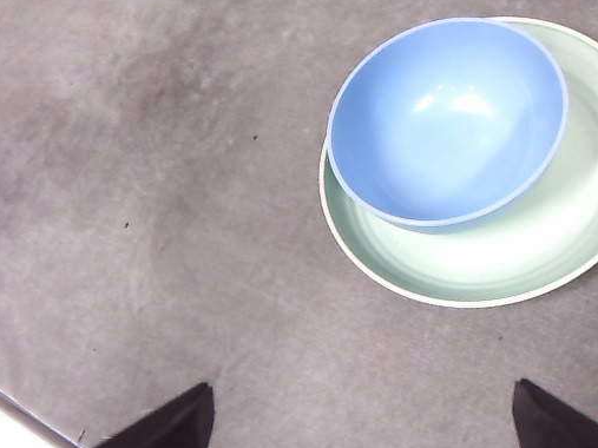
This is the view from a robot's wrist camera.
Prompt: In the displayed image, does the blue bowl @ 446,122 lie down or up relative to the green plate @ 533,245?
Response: Up.

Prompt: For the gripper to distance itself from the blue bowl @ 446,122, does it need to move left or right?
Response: Left.

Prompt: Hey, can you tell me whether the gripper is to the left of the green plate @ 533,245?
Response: Yep.

